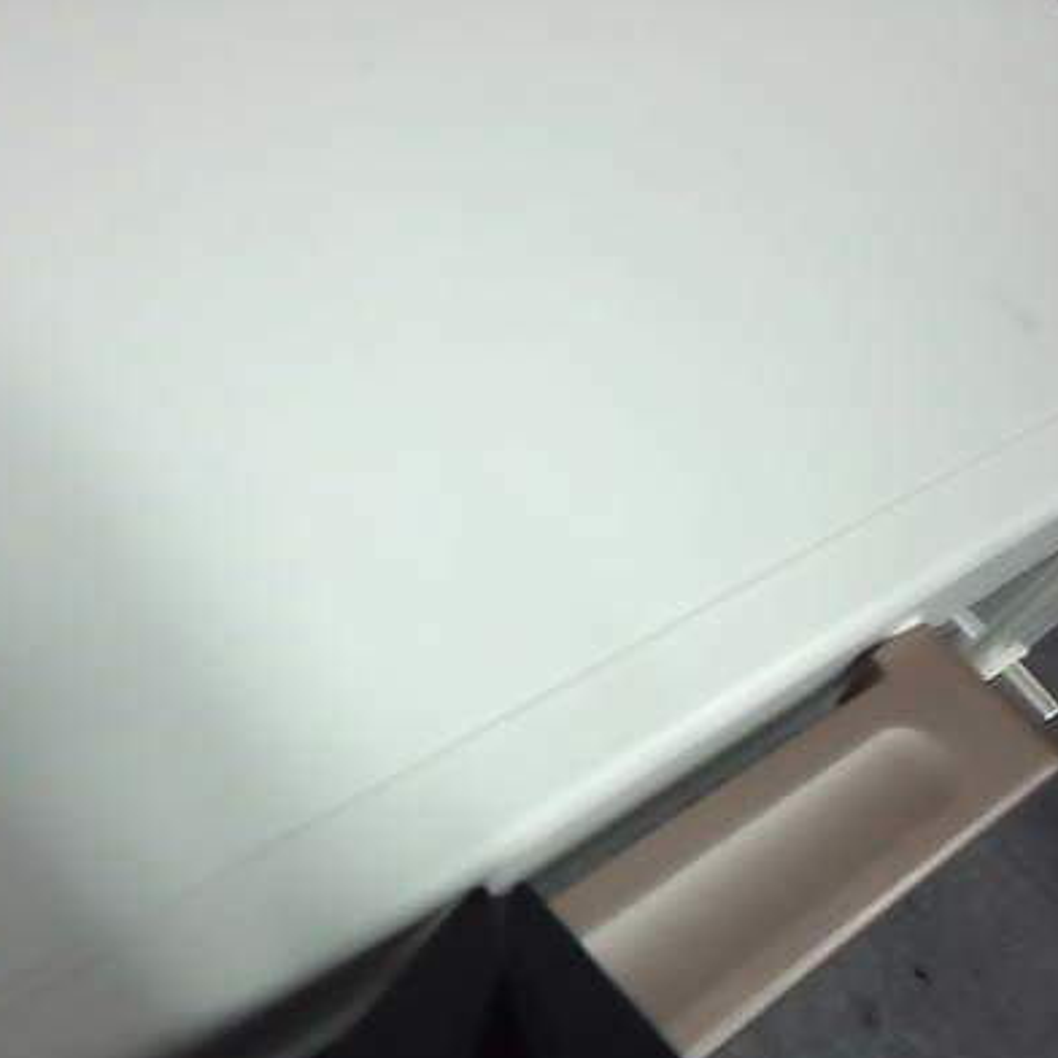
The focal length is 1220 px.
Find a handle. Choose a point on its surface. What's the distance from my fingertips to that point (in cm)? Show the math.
Where the fingertips would meet: pixel (513, 919), depth ≈ 12.3 cm
Handle: pixel (808, 851), depth ≈ 14.9 cm
Ahead = object depth − fingertip depth = 14.9 − 12.3 = 2.6 cm
Right of the fingertips ≈ 3.6 cm
Down from the fingertips ≈ -0.2 cm
Straight-line distance = √(ahead² + right² + down²) = √(2.6² + 3.6² + (-0.2)²) = 4.4 cm
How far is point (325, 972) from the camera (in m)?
0.12
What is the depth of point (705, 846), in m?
0.15
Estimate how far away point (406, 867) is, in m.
0.12
